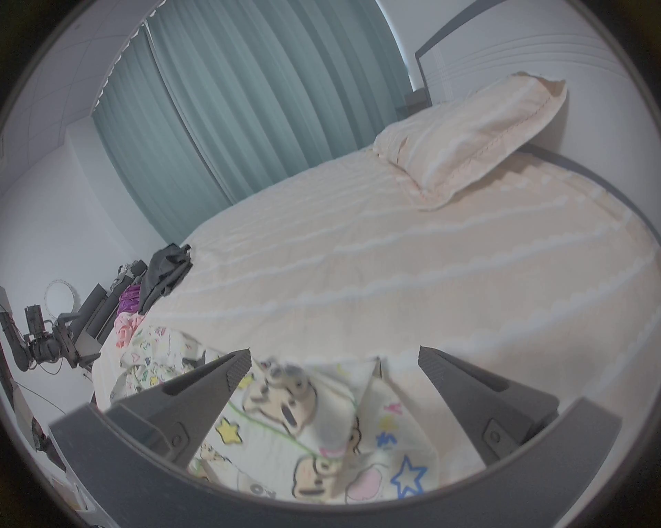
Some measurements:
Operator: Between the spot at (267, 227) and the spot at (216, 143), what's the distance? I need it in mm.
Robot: 1440
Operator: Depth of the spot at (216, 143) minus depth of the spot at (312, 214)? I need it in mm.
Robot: 787
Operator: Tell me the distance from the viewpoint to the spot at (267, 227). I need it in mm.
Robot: 474
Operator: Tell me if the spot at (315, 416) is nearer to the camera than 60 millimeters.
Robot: No.
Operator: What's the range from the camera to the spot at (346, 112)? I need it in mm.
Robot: 1043
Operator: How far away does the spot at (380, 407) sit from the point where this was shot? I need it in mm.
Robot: 87
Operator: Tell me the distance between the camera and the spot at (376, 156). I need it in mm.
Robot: 603
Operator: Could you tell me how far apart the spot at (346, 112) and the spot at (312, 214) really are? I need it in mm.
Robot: 1182
